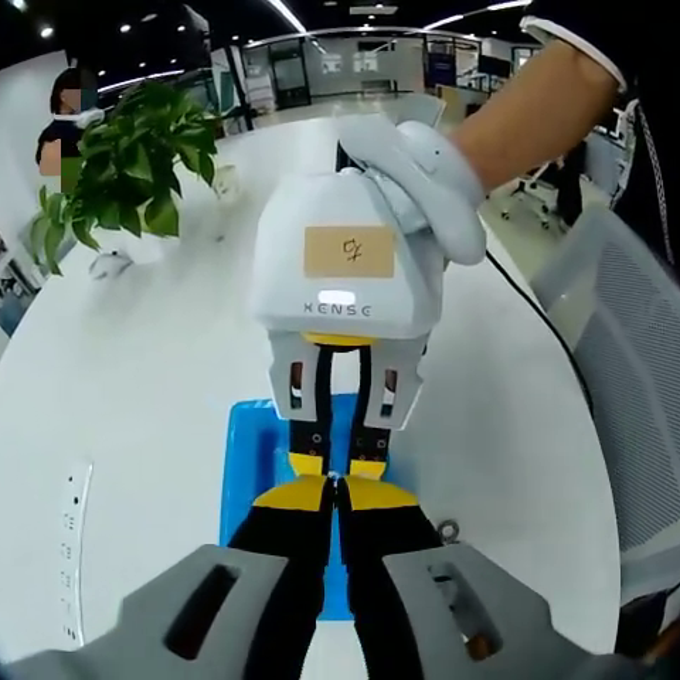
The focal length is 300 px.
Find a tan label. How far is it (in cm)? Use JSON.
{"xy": [337, 251], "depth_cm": 8.5}
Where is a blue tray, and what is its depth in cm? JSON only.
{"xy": [257, 468], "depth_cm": 24.0}
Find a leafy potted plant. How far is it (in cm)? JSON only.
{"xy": [126, 190], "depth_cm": 33.4}
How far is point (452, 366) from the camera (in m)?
0.29
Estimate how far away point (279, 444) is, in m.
0.26
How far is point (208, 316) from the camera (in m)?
0.38
